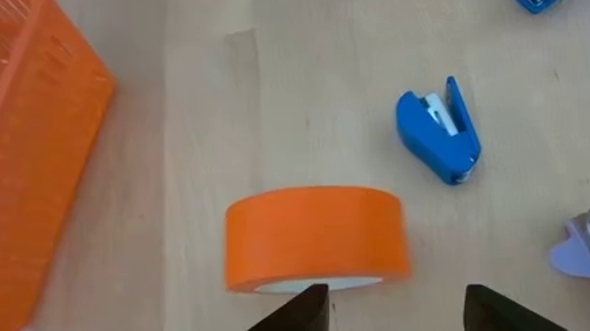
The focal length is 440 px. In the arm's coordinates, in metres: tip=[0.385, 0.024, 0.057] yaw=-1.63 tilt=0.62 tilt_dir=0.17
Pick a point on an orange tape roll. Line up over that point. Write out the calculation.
Orange tape roll: pixel (311, 235)
Going straight down, the gripper lands at: (407, 316)
Error right in the picture ≈ -0.023 m
Error up in the picture ≈ 0.019 m
Picture right, in the arm's axes = (cos(yaw), sin(yaw)) = (cos(-1.63), sin(-1.63)) = (-0.059, -0.998)
Picture up, in the arm's axes = (-sin(yaw), cos(yaw)) = (0.998, -0.059)
Move = error right × picture right + error up × picture up = -0.023 × (-0.059, -0.998) + 0.019 × (0.998, -0.059) = (0.020, 0.022) m
Goal = tip + move = (0.385, 0.024) + (0.020, 0.022) = (0.405, 0.046) m
Distance to move = √(0.020² + 0.022²) = 0.030 m
Lined up to begin with (within 0.02 m)? 0.030 ≥ 0.02, so no
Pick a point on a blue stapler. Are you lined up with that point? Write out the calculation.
Blue stapler: pixel (434, 120)
Going straight down, the gripper lands at: (407, 316)
Error right in the picture ≈ 0.013 m
Error up in the picture ≈ 0.072 m
Picture right, in the arm's axes = (cos(yaw), sin(yaw)) = (cos(-1.63), sin(-1.63)) = (-0.059, -0.998)
Picture up, in the arm's axes = (-sin(yaw), cos(yaw)) = (0.998, -0.059)
Move = error right × picture right + error up × picture up = 0.013 × (-0.059, -0.998) + 0.072 × (0.998, -0.059) = (0.071, -0.017) m
Goal = tip + move = (0.385, 0.024) + (0.071, -0.017) = (0.456, 0.007) m
Distance to move = √(0.071² + (-0.017)²) = 0.073 m
Lined up (within 0.02 m)? 0.073 ≥ 0.02, so no
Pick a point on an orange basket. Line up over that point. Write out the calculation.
Orange basket: pixel (16, 83)
Going straight down, the gripper lands at: (407, 316)
Error right in the picture ≈ -0.132 m
Error up in the picture ≈ 0.078 m
Picture right, in the arm's axes = (cos(yaw), sin(yaw)) = (cos(-1.63), sin(-1.63)) = (-0.059, -0.998)
Picture up, in the arm's axes = (-sin(yaw), cos(yaw)) = (0.998, -0.059)
Move = error right × picture right + error up × picture up = -0.132 × (-0.059, -0.998) + 0.078 × (0.998, -0.059) = (0.086, 0.127) m
Goal = tip + move = (0.385, 0.024) + (0.086, 0.127) = (0.471, 0.151) m
Distance to move = √(0.086² + 0.127²) = 0.153 m
Lined up to begin with (within 0.02 m)? 0.153 ≥ 0.02, so no
